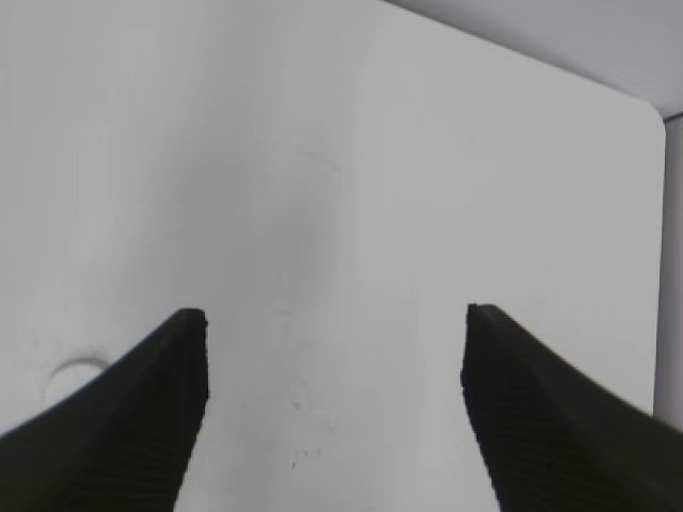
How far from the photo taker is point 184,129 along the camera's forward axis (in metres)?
0.338

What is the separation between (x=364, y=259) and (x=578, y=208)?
19.0cm

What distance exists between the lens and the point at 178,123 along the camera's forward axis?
33.8 centimetres

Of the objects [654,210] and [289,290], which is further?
[654,210]

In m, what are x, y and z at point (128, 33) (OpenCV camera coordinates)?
(-0.136, -0.128, 0.334)

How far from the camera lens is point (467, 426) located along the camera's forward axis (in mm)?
381

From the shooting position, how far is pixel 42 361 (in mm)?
303

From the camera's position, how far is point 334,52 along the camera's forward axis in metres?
0.375

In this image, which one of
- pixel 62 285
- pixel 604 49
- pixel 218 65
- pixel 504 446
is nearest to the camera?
pixel 504 446

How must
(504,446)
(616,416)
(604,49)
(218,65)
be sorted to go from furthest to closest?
(604,49) → (218,65) → (504,446) → (616,416)

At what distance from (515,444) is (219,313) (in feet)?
0.869

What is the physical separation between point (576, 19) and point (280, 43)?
0.729ft

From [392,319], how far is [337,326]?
0.133ft

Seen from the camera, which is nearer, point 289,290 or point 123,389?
point 123,389

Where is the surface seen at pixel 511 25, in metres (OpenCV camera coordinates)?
(0.131, -0.166, 0.414)

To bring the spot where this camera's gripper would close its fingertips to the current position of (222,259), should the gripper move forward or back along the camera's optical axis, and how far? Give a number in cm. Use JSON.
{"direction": "forward", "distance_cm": 21.7}

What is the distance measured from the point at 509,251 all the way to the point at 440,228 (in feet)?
0.199

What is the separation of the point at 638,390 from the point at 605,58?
0.271 meters

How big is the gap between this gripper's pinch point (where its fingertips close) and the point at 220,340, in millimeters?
230

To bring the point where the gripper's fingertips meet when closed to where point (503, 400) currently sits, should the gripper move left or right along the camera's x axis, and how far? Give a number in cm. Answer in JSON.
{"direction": "right", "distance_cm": 3.1}

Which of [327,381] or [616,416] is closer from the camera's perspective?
[616,416]

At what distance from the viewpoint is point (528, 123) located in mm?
421

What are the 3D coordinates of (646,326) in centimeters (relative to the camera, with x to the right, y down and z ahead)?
(25.0, 7.5, 43.8)

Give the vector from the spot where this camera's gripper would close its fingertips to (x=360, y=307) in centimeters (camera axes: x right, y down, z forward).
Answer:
(1.2, 2.4, 24.3)

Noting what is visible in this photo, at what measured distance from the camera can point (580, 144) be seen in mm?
434

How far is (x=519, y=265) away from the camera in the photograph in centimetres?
40.6

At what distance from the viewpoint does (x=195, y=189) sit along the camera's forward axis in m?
0.337
